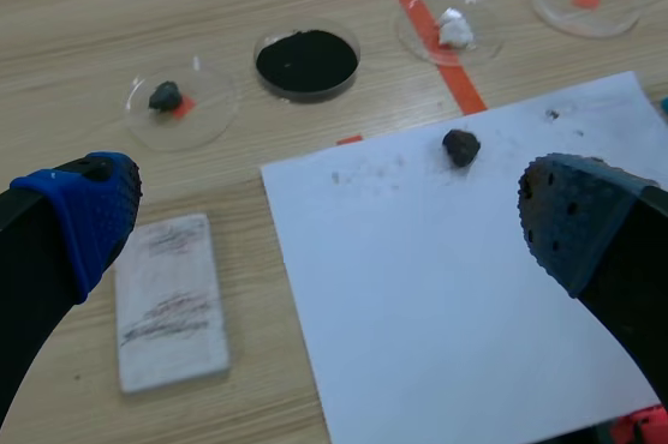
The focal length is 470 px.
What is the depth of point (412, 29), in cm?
41.0
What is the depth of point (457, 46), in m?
0.393
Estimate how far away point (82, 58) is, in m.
0.413
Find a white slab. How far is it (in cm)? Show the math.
Pixel: (170, 299)
Opposite edges: (151, 224), (177, 381)
Apparent size = √((177 − 151)² + (381 − 224)²) = 159 px
Actual size ≈ 9.9 cm
Distance from the camera = focal length × actual size ÷ apparent size = 470 × 9.9 ÷ 159 = 29.3 cm
